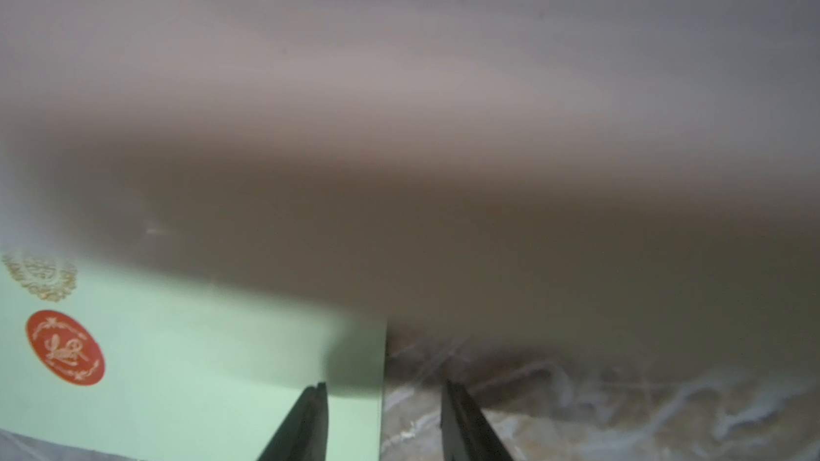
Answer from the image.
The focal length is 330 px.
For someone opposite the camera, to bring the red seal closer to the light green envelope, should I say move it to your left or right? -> left
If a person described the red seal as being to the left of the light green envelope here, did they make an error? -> no
